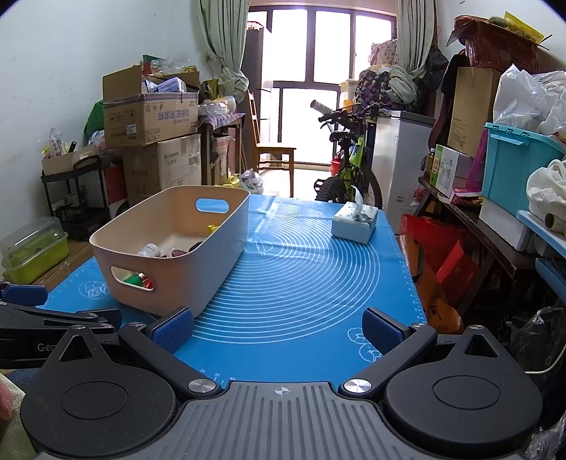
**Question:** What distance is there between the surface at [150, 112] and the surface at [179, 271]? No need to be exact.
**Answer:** 96 centimetres

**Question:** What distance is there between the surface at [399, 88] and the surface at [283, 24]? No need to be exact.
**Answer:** 200 centimetres

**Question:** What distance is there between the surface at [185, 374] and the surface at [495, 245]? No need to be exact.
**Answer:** 86 centimetres

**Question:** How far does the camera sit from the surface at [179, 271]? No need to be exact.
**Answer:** 30 centimetres

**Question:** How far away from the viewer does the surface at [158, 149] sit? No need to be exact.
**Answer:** 103 centimetres

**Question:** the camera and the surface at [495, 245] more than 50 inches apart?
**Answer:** No

